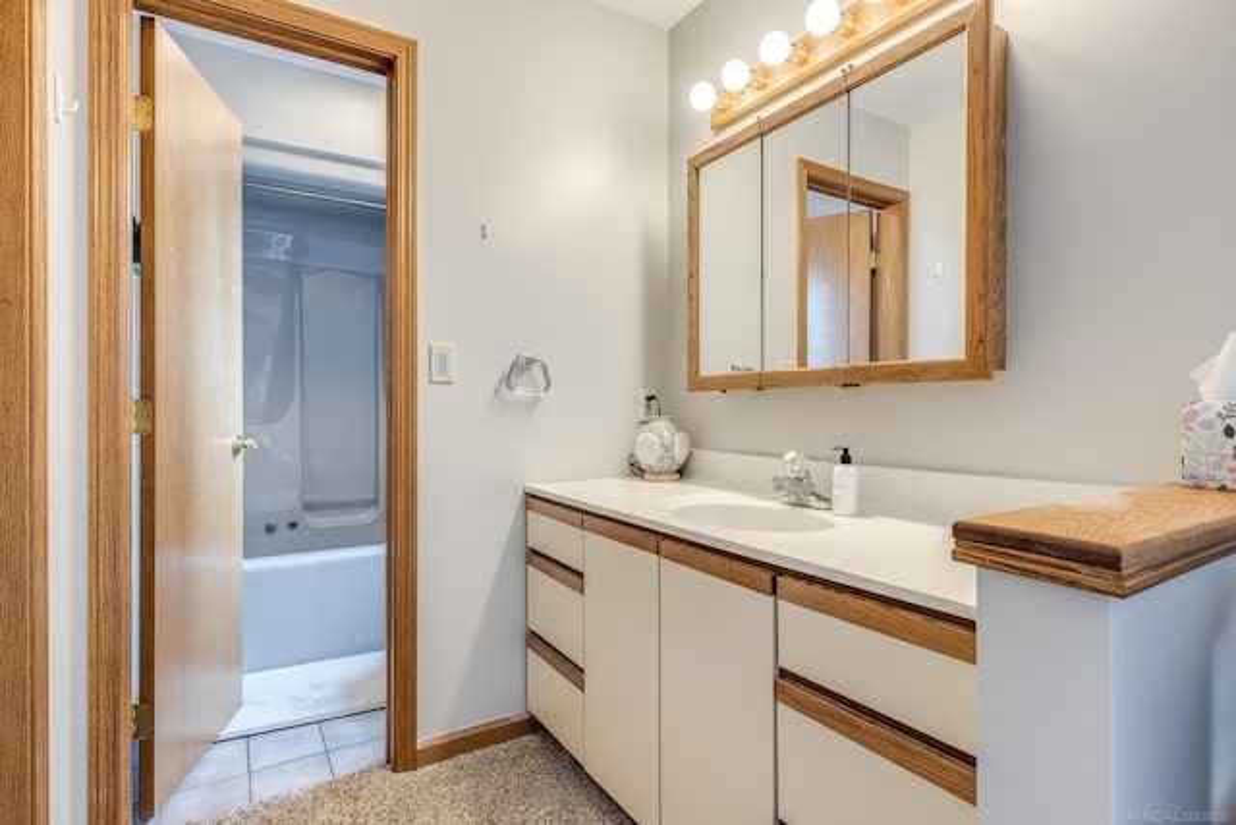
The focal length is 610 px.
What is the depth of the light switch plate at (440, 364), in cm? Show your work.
Edges: (442, 343), (442, 384)
Physical span ≈ 12.3 cm
Span in pixels = 384 - 343 = 41 px
Distance = focal length × physical span / span in pixels = 610 × 12.3 / 41 = 183.0 cm
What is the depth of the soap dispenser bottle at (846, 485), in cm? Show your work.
Edges: (845, 446), (845, 517)
Physical span ≈ 16.7 cm
Span in pixels = 517 - 446 = 71 px
Distance = focal length × physical span / span in pixels = 610 × 16.7 / 71 = 143.5 cm
